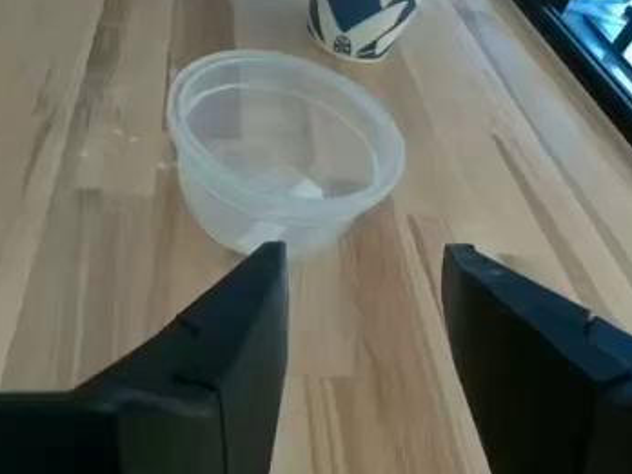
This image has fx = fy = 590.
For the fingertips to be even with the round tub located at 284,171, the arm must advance 20 cm.
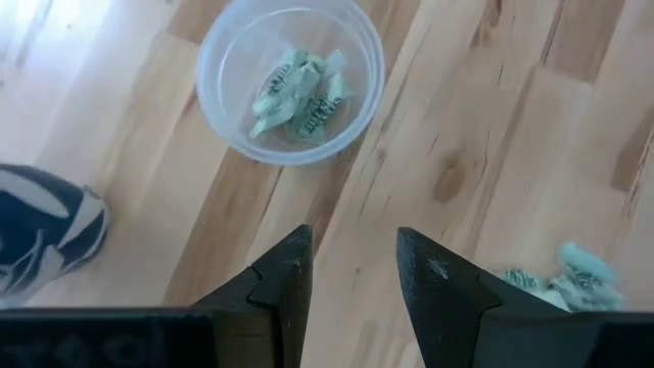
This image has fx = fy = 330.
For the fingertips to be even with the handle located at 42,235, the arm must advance 6 cm.
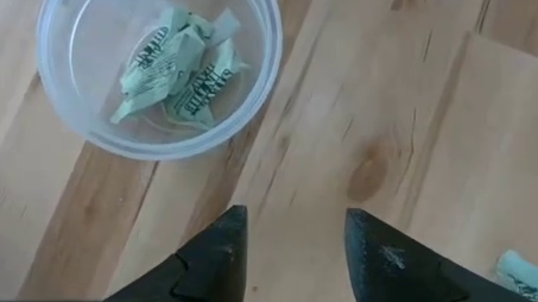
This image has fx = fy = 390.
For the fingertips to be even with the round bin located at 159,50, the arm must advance 12 cm.
